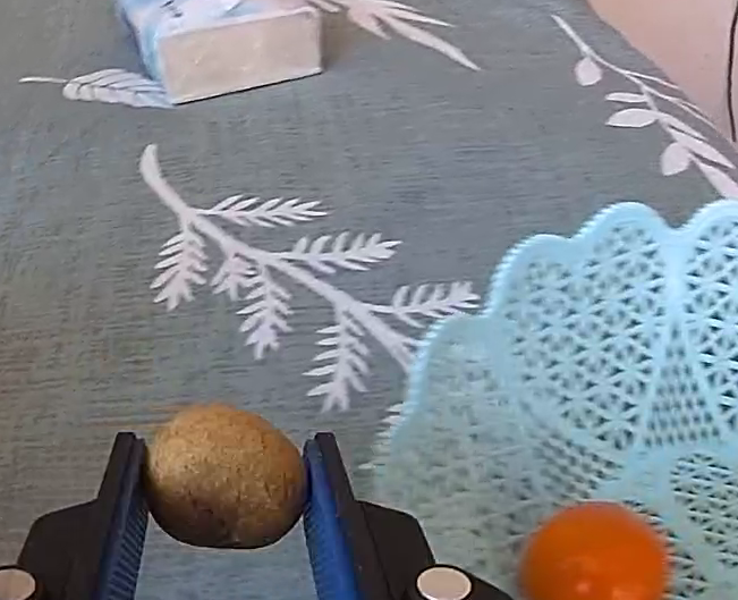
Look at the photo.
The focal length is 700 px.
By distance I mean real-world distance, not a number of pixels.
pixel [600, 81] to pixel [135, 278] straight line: 30 centimetres
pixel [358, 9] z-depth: 45 centimetres
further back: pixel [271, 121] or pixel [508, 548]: pixel [271, 121]
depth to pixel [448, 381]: 18 centimetres
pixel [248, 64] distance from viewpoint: 35 centimetres
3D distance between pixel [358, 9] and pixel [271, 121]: 16 centimetres
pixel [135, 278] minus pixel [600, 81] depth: -14 centimetres
